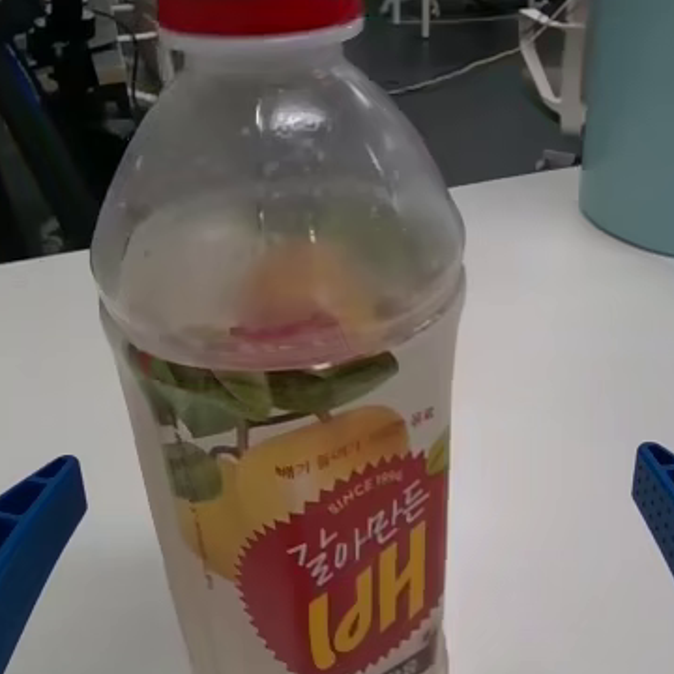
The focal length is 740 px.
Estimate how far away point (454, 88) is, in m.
4.042
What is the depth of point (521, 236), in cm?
45.6
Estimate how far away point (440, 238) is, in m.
0.120
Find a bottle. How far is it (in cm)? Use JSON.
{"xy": [279, 287], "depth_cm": 10.8}
